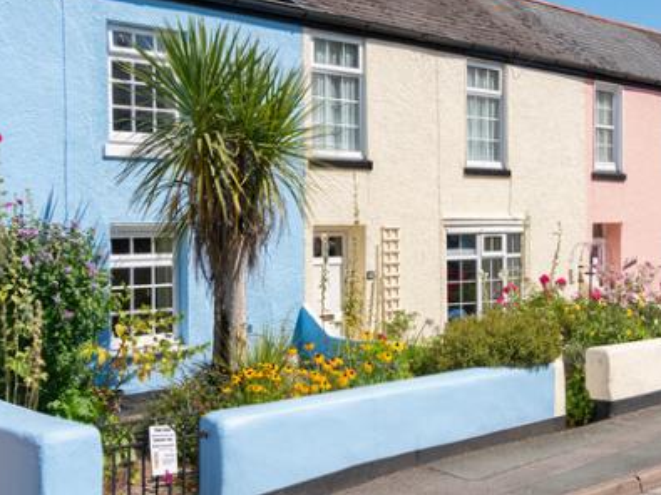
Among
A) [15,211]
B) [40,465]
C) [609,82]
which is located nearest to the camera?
[40,465]

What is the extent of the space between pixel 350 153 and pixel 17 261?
3306mm

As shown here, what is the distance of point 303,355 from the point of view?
334 inches

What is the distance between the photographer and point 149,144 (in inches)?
283

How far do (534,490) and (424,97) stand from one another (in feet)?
15.0

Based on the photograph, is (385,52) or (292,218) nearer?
(292,218)

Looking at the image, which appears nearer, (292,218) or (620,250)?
(292,218)

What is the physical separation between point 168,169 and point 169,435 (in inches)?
84.4

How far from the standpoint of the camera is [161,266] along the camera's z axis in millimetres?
7862

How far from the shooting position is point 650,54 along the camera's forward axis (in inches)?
397

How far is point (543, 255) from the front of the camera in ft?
34.6

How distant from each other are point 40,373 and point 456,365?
3544 millimetres

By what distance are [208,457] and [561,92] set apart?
6.74m

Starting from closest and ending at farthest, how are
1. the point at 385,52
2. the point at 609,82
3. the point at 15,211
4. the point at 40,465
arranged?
the point at 40,465 < the point at 15,211 < the point at 385,52 < the point at 609,82

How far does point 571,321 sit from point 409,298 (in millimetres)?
1924

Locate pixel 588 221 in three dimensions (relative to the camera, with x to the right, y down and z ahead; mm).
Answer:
(2867, -288, 10309)

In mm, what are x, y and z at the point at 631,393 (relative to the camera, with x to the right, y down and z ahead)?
(2979, 1450, 9171)

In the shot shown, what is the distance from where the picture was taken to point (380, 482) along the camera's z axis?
6818 millimetres

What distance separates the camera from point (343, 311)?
879 cm

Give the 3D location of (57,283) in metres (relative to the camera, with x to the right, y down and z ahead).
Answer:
(-1.98, 0.26, 6.96)

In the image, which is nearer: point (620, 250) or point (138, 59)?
point (138, 59)

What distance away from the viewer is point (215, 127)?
23.0ft

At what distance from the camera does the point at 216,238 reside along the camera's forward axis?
7340 mm
